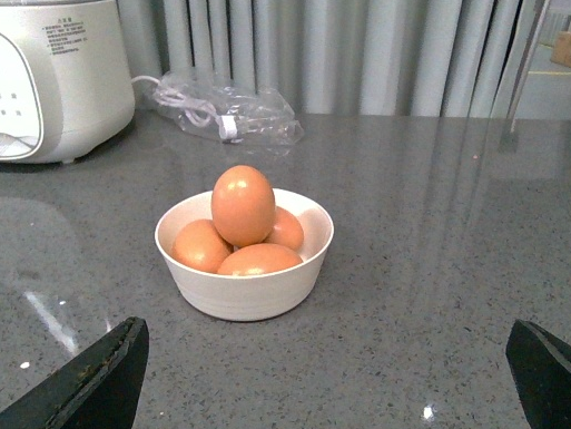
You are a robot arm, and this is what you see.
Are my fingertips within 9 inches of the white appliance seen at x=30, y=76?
no
